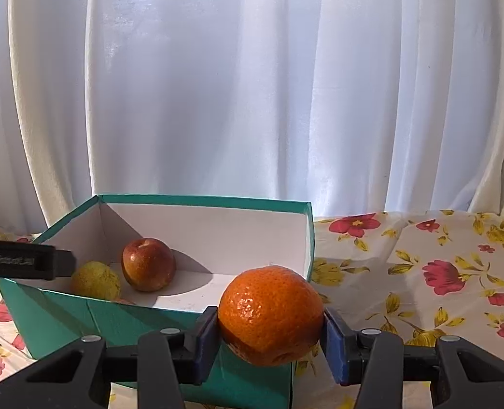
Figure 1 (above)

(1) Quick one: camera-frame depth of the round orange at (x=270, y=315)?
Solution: 116 mm
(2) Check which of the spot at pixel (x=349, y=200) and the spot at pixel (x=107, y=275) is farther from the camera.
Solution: the spot at pixel (x=349, y=200)
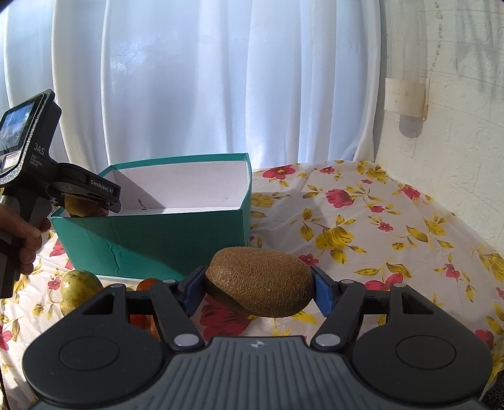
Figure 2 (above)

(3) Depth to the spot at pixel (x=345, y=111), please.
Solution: 595 mm
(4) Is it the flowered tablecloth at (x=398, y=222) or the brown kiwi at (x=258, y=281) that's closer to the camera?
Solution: the brown kiwi
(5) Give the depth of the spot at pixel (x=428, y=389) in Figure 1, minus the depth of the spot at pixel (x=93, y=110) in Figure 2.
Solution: -189 mm
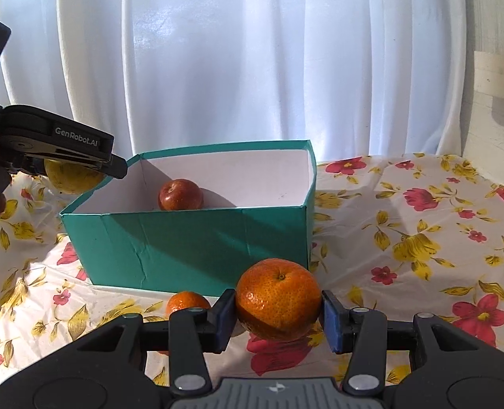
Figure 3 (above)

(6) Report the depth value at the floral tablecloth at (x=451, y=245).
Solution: 328 mm
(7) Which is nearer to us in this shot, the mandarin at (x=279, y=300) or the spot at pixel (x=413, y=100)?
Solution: the mandarin at (x=279, y=300)
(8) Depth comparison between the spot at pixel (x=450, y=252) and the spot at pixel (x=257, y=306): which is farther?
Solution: the spot at pixel (x=450, y=252)
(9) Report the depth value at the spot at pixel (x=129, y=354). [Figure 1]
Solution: 86 mm
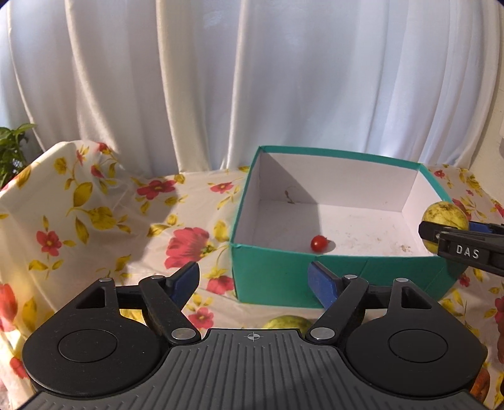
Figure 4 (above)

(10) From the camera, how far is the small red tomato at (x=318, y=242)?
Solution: 320 mm
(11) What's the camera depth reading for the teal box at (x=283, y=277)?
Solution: 224 mm
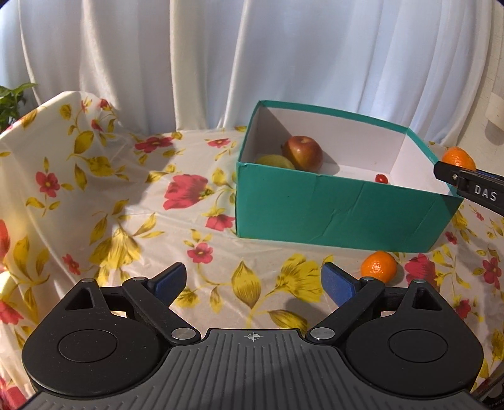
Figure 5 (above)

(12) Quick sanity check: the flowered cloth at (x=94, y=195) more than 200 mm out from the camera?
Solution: yes
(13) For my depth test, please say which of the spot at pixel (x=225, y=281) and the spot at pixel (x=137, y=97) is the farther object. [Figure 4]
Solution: the spot at pixel (x=137, y=97)
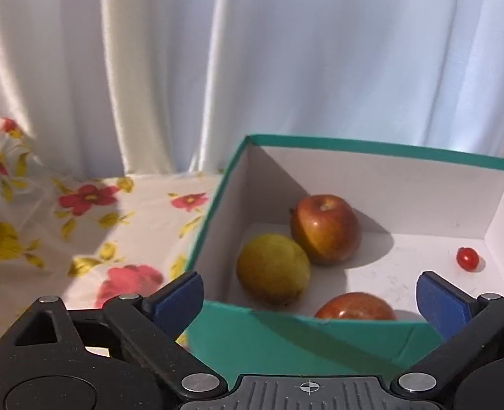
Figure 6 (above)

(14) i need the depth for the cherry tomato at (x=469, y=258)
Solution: 326 mm
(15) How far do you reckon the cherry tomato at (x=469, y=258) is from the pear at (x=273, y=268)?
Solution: 205 mm
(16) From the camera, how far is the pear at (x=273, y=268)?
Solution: 291 mm
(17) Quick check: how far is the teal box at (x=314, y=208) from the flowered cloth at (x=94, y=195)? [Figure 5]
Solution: 326 mm
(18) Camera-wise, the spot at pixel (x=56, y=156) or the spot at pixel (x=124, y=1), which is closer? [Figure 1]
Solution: the spot at pixel (x=124, y=1)
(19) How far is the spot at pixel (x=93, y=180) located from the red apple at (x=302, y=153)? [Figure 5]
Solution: 349 mm
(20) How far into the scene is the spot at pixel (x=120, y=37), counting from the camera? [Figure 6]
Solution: 356 mm
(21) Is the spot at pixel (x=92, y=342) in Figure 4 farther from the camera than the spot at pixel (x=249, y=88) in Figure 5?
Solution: no
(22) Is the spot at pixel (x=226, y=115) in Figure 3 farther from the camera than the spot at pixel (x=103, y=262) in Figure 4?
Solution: yes
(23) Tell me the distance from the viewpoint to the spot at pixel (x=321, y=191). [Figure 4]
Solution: 396 mm
